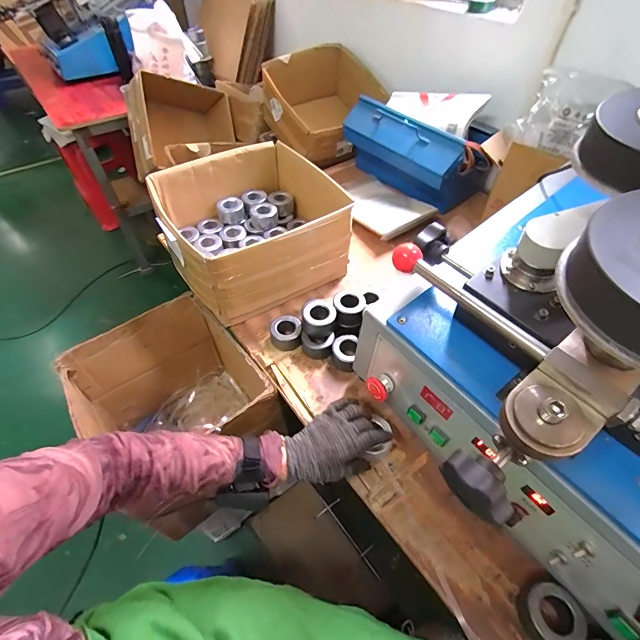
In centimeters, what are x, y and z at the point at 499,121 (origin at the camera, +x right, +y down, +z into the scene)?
(46.5, -51.5, 92.5)

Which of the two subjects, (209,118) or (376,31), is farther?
(209,118)

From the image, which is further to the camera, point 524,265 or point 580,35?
point 580,35

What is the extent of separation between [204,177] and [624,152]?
0.77m

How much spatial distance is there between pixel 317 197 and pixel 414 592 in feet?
3.43

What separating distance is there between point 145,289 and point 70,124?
29.05 inches

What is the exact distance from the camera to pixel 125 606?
1.389 feet

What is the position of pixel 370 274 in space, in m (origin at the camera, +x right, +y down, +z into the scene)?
(0.117, -0.106, 0.827)

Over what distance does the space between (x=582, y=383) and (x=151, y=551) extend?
3.811 ft

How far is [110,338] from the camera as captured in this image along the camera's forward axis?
2.296 feet

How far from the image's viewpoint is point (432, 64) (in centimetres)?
108.2

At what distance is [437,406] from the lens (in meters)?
0.47

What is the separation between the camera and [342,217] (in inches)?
26.66

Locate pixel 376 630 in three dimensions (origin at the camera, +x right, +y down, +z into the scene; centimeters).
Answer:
(6.9, 37.9, 43.5)

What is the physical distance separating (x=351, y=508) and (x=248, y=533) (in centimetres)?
30.7

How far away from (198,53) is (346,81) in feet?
2.08

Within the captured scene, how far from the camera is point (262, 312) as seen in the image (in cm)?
73.4

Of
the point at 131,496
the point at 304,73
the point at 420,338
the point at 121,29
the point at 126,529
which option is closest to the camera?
the point at 131,496

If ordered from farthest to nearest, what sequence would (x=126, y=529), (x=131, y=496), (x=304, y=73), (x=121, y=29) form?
(x=121, y=29), (x=304, y=73), (x=126, y=529), (x=131, y=496)

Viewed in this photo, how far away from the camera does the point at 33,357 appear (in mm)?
1582

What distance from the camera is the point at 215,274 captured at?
0.60 metres

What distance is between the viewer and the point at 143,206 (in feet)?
5.15

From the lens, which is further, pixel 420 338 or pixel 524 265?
pixel 420 338
